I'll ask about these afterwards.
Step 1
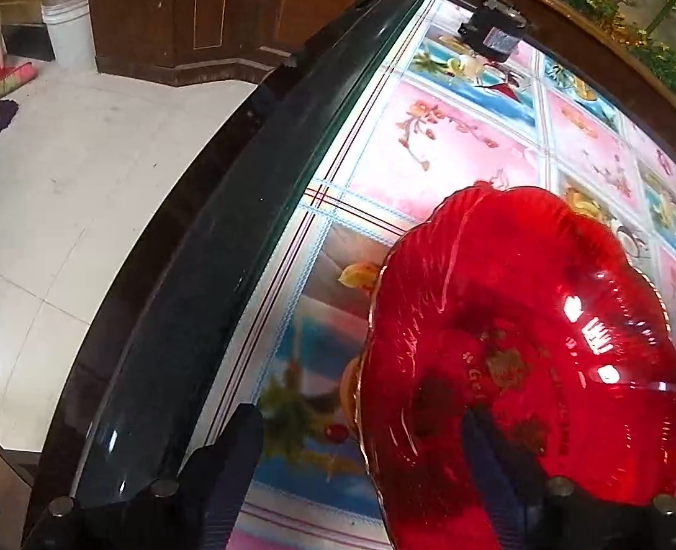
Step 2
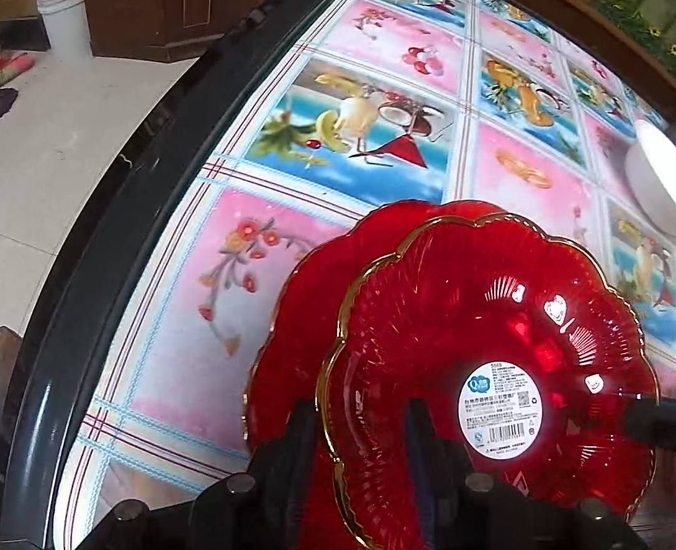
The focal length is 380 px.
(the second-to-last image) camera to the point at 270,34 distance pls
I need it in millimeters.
1120 mm

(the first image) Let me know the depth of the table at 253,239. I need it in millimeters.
173 mm

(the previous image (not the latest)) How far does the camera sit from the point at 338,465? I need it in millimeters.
138 mm

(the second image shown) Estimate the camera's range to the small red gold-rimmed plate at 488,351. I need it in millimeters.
160 mm

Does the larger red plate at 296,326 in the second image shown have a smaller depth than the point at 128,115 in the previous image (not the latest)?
yes

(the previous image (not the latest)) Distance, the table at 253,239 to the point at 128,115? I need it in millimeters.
1287 mm

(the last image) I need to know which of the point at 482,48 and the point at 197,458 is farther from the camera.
the point at 482,48

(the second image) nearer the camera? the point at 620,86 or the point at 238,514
the point at 238,514

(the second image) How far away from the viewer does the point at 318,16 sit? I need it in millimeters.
300 mm

